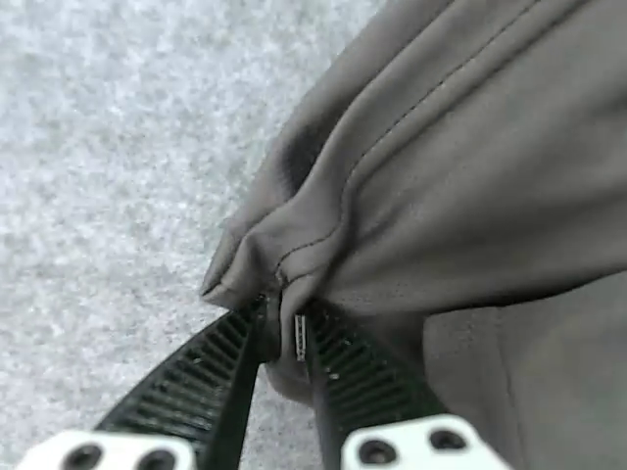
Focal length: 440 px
Seen from the camera, the spot at pixel 138,317 lies at a depth of 4.7 inches.
The spot at pixel 385,213 lies at roughly 4.2 inches from the camera.
The spot at pixel 523,267 lies at a distance from the spot at pixel 353,51 of about 2.6 inches.
The distance separating the spot at pixel 138,317 and the spot at pixel 383,19 is roughly 3.7 inches.
The estimated depth of the spot at pixel 147,248 from the camera is 4.4 inches.
The picture puts the spot at pixel 383,19 at a depth of 3.6 inches.
A string stretched from the spot at pixel 147,248 to the spot at pixel 360,123 would measure 2.4 inches.
